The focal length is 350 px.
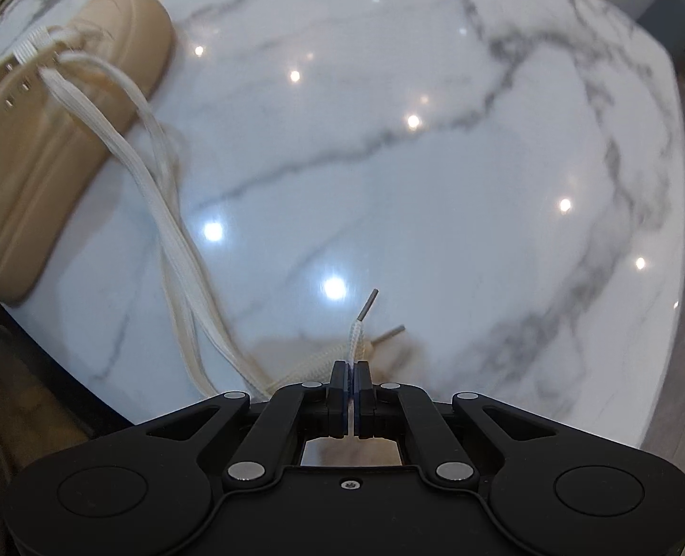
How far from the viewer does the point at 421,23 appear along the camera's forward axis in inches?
8.41

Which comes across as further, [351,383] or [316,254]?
[316,254]

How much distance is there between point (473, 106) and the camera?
0.666 ft

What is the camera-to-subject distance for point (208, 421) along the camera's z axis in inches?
2.97

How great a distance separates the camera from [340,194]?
0.192m

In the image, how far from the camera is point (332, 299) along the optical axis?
0.604ft

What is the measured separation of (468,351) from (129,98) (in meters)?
0.259

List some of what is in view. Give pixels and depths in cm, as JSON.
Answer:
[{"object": "shoe", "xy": [70, 122], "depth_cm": 15.1}]

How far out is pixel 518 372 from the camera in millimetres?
180

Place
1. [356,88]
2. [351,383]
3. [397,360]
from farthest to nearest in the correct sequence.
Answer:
[356,88] > [397,360] > [351,383]

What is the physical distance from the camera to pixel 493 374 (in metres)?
0.180

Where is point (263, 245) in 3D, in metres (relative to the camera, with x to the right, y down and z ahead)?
(-0.043, -0.018, 0.188)

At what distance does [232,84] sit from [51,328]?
0.672ft

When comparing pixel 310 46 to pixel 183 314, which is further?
pixel 310 46

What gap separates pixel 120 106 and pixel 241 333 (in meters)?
0.166

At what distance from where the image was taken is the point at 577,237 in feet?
0.629

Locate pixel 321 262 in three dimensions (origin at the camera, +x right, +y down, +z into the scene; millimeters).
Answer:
(-11, -8, 187)

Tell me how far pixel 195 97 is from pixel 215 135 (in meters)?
0.039
